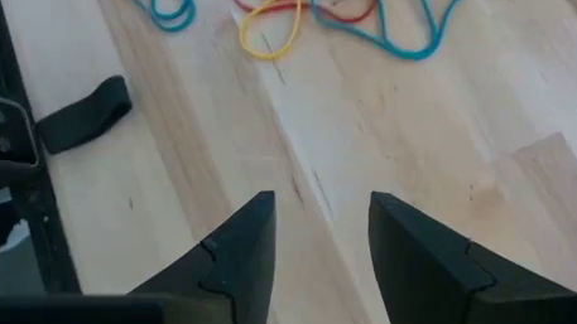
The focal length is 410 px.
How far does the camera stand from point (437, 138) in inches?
8.78

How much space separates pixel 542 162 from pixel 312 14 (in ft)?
0.50

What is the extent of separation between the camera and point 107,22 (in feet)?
0.86

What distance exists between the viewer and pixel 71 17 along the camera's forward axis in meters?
0.27

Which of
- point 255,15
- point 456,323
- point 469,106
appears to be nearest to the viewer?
point 456,323

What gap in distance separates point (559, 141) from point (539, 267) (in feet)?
0.22

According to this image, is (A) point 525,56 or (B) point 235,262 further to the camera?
(A) point 525,56

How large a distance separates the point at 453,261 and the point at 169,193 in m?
0.19

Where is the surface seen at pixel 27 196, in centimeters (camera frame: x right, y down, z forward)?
(-15.5, 2.0, 24.4)

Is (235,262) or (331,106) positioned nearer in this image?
(235,262)

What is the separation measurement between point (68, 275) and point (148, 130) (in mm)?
93

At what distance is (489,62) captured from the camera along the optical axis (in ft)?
0.74

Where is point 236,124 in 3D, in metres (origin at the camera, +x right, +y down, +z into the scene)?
(-0.030, -0.022, 0.238)

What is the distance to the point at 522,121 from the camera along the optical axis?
0.718ft

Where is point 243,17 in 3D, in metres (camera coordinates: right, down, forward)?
(-0.028, -0.090, 0.250)

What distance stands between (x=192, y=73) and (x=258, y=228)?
18.6cm

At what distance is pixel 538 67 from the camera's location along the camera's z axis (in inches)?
8.76

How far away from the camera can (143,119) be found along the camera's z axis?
0.25 m

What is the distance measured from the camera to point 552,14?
0.742ft

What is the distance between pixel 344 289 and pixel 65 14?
24.5cm

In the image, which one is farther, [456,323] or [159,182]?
[159,182]

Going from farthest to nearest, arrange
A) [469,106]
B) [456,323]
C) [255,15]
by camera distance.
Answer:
[255,15], [469,106], [456,323]

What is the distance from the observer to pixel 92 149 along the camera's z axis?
0.25 m
